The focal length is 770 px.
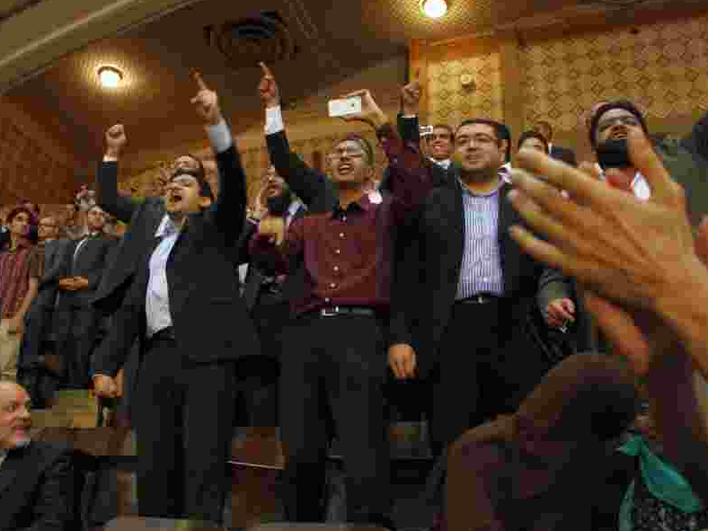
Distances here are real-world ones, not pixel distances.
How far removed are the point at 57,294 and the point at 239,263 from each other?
6.98 feet

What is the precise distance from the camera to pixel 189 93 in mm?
7564

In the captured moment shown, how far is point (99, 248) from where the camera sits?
177 inches

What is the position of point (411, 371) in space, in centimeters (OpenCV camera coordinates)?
(17, 32, 231)

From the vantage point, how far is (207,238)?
2.66m

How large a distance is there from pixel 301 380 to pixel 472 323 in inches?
21.6

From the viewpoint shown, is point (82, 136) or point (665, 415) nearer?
point (665, 415)

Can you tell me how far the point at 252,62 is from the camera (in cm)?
717

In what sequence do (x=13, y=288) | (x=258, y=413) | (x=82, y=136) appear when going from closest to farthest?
(x=258, y=413)
(x=13, y=288)
(x=82, y=136)

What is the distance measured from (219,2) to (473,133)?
450 cm

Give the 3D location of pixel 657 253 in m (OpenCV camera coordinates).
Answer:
(0.28, -0.01, 0.71)

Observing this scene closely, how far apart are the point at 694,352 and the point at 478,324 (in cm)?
168

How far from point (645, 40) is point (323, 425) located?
224 inches

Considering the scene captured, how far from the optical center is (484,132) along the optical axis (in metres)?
2.71

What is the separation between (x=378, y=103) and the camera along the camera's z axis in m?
7.13

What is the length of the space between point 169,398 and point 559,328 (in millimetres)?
1231

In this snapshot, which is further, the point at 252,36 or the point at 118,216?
the point at 252,36

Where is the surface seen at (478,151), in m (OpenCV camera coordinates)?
(0.43, -0.39, 2.67)

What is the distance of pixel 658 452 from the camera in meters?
1.89

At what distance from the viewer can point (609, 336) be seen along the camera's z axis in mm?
788

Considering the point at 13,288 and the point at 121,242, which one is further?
the point at 13,288

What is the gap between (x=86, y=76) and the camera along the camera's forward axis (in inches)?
286

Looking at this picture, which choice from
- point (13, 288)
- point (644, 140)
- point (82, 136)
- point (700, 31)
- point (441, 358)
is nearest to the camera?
point (644, 140)
